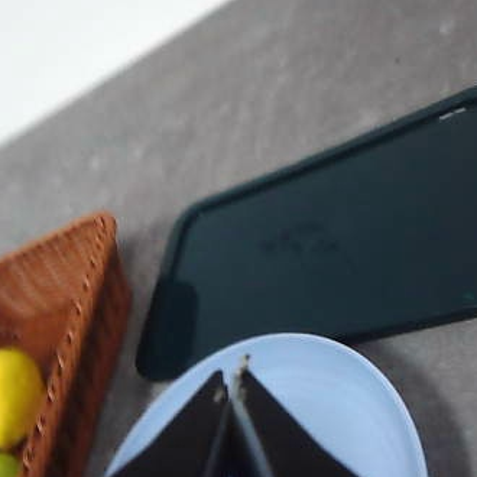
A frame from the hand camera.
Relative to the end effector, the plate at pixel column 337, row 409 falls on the right.
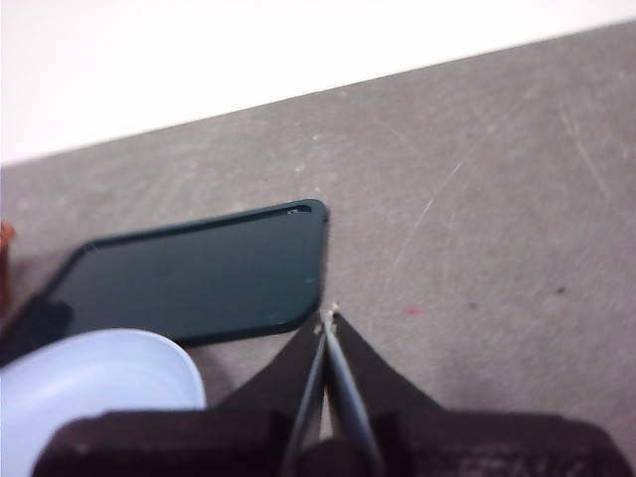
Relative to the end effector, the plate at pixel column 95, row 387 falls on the left.
